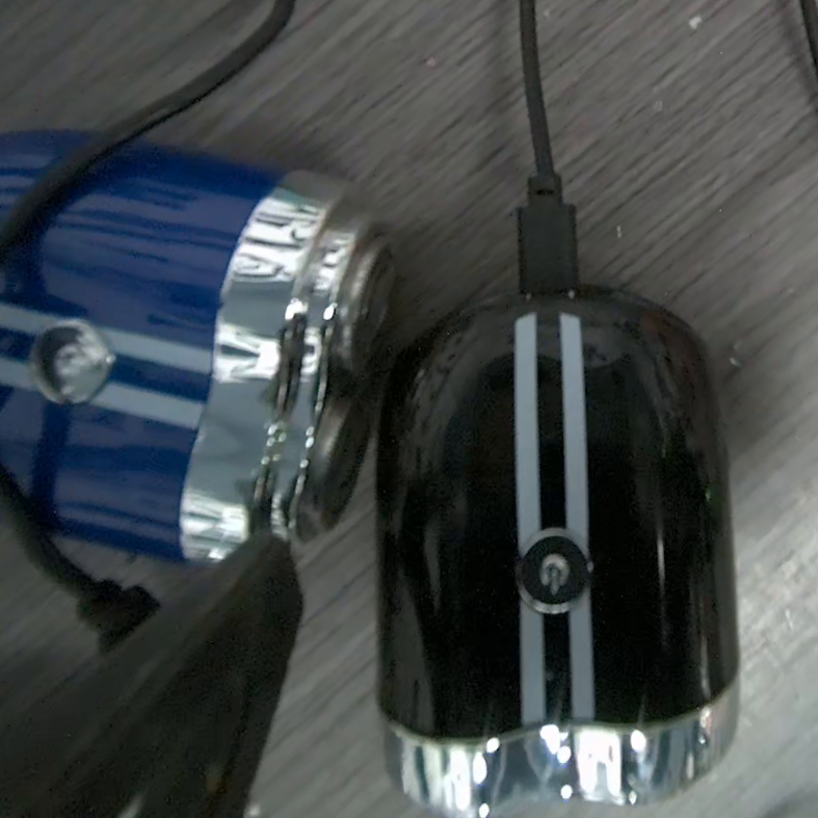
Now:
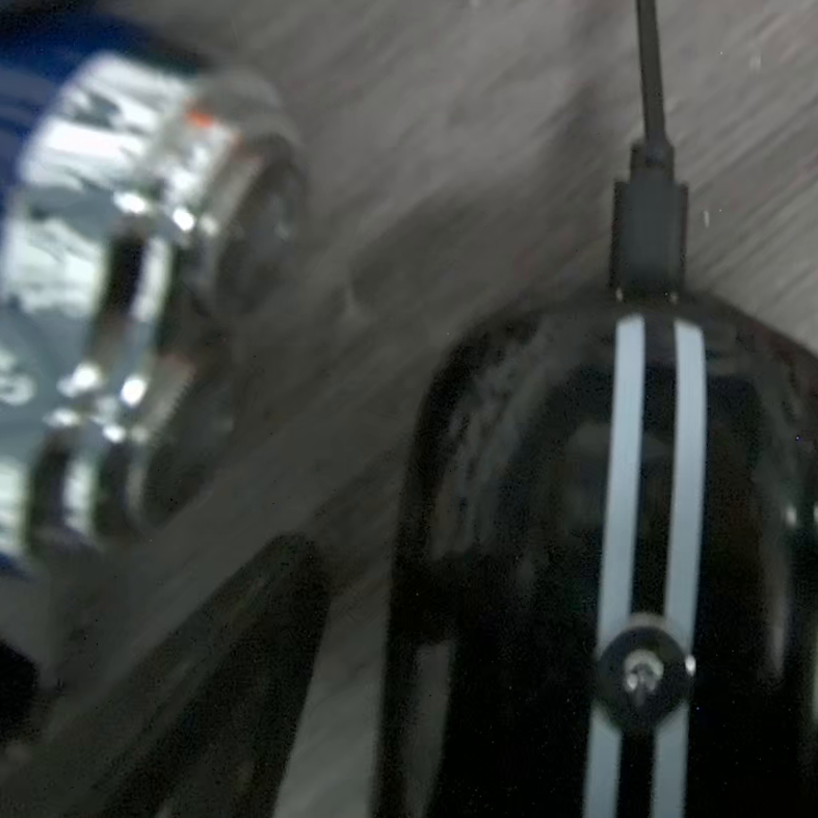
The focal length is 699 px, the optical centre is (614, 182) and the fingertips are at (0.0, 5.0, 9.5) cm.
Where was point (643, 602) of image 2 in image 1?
[550, 520]
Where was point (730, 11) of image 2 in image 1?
[637, 64]
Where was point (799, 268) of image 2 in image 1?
[696, 271]
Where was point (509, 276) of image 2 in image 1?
[462, 280]
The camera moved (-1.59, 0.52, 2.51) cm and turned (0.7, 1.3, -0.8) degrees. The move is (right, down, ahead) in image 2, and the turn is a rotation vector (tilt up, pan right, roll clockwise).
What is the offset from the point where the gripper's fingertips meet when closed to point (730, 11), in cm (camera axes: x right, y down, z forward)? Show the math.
Same point in image 1: (637, 64)
Lens distortion: small
Corrected for the turn = (637, 64) rotated by (-0.7, -1.3, 0.8) degrees = (623, 73)
Parallax in x = 623 - 730 = -107 px
Pixels from centre = 623 - 614 = 9 px
Depth = (focal length · move right - pixels from centre · move ahead) / parallax = (699 · (-1.59) - 9 · 2.51) / (-107) = (-1111.41 - 22.59) / (-107) = -1134 / (-107) = 10.6 cm
Right of the camera ≈ 1.7 cm
Down from the camera ≈ -2.4 cm
From the fingertips = (right, down, depth) - fingertips = (1.7, -2.4, 10.6) - (0.0, 5.0, 9.5) = (1.7, -7.4, 1.1) cm
If I closed now, would that point be between the fingertips? no
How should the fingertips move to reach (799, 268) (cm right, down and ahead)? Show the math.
Same point in image 1: (696, 271)
Lens distortion: small
Corrected for the turn = (696, 271) rotated by (-0.7, -1.3, 0.8) degrees = (679, 280)
Parallax in x = 679 - 799 = -120 px
Pixels from centre = 679 - 614 = 65 px
Depth = (focal length · move right - pixels from centre · move ahead) / parallax = (699 · (-1.59) - 65 · 2.51) / (-120) = (-1111.41 - 163.15) / (-120) = -1274.56 / (-120) = 10.6 cm
Right of the camera = (x - centre x) · depth / focal length = (799 - 614) · 10.6 / 699 = 2.8 cm
Down from the camera = (y - centre y) · depth / focal length = (268 - 182) · 10.6 / 699 = 1.3 cm
From the fingertips = (right, down, depth) - fingertips = (2.8, 1.3, 10.6) - (0.0, 5.0, 9.5) = (2.8, -3.7, 1.1) cm
If I closed now, would that point be between the fingertips? no
